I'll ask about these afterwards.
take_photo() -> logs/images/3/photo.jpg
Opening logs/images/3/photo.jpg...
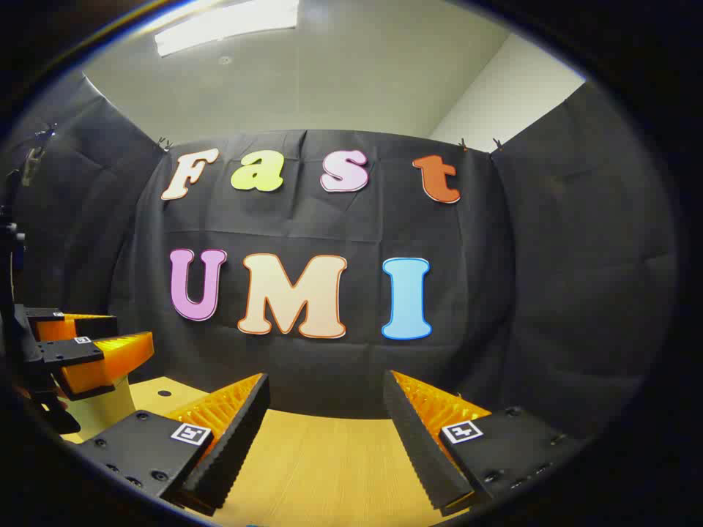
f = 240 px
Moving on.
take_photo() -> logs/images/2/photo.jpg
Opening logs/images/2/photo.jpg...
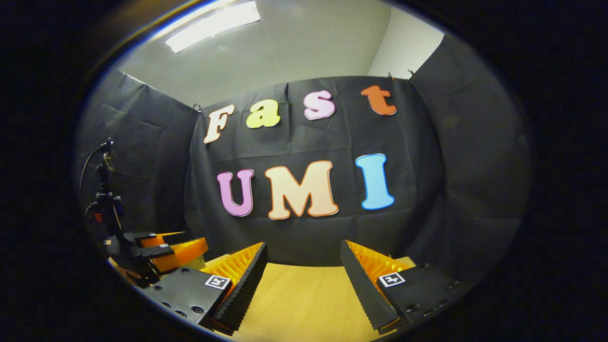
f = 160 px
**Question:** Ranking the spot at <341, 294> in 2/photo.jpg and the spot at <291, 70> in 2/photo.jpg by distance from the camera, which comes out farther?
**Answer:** spot at <291, 70> in 2/photo.jpg

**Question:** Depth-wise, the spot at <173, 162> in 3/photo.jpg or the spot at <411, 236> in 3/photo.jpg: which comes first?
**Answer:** spot at <411, 236> in 3/photo.jpg

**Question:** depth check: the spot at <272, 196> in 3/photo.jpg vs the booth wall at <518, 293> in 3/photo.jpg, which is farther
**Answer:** spot at <272, 196> in 3/photo.jpg

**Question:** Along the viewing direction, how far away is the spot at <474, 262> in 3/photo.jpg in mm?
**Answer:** 719

